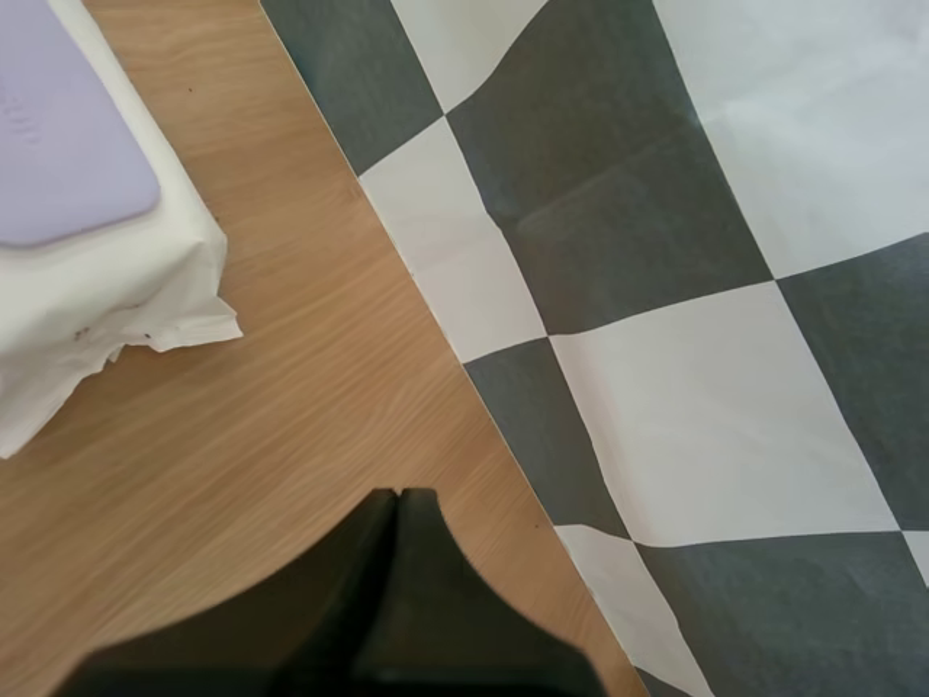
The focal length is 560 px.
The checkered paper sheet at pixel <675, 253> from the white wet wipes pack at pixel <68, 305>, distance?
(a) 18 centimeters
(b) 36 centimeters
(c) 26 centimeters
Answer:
c
